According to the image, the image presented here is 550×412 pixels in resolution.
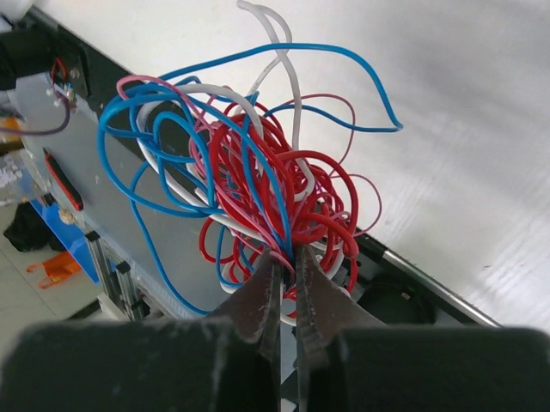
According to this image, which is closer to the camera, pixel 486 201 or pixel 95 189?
pixel 486 201

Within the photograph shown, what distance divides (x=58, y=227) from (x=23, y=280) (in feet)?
5.831

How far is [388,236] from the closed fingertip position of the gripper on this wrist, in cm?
18.1

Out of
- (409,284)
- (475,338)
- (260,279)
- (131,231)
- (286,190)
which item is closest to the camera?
(475,338)

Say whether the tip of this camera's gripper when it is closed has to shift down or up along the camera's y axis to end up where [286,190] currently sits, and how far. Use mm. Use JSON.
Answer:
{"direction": "up", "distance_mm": 25}

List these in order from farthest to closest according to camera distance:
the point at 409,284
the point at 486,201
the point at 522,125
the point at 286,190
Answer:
the point at 409,284
the point at 486,201
the point at 522,125
the point at 286,190

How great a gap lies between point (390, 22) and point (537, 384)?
241 mm

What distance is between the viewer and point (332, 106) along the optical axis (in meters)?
0.284

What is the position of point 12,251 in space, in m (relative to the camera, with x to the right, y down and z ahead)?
(-1.903, 0.329, 2.765)

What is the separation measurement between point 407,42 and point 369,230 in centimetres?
15.4

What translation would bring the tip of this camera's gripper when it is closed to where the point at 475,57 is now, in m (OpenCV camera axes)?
(0.108, -0.103, 0.055)

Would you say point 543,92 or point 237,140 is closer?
point 237,140

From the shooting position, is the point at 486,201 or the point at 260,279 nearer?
the point at 260,279

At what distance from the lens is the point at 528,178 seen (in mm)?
214

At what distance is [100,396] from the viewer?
3.0 cm

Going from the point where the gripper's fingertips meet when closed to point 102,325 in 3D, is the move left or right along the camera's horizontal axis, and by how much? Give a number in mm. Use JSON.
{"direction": "left", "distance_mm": 22}

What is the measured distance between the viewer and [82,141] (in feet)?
2.197

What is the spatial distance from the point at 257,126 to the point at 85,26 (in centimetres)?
45.0

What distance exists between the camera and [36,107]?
73.0cm

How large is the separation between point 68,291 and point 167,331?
3.005 m

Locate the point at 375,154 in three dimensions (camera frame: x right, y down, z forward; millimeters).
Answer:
(76, -39, 279)

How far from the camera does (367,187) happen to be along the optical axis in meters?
0.299

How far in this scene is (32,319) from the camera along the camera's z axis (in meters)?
2.491

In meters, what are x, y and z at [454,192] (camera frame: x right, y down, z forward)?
(0.124, -0.009, 0.250)

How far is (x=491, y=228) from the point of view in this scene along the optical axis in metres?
0.244

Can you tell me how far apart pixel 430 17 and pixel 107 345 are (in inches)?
9.40

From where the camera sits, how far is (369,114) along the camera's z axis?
26.6 cm
